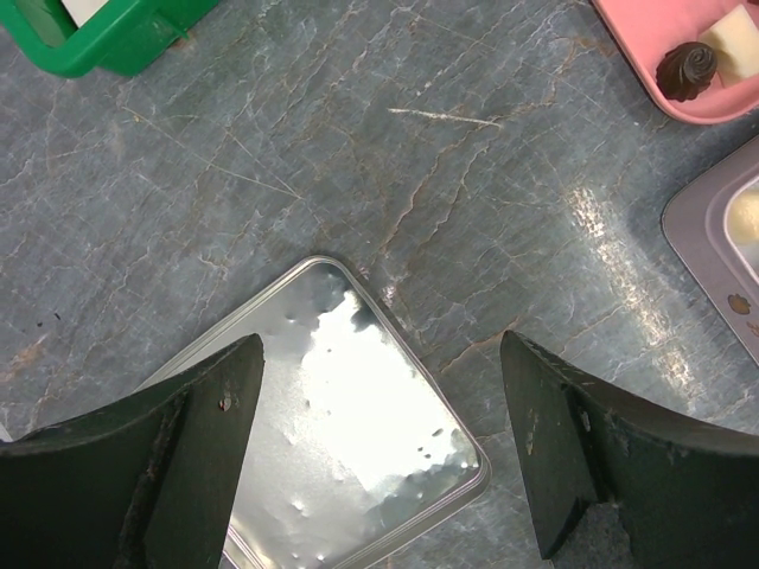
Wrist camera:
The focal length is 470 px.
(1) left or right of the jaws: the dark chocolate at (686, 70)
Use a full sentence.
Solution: Relative to the end effector, the dark chocolate at (686, 70) falls on the right.
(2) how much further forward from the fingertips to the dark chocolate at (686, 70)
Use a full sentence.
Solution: Depth-wise, along the approach, the dark chocolate at (686, 70) lies in front of the fingers by 160 millimeters.
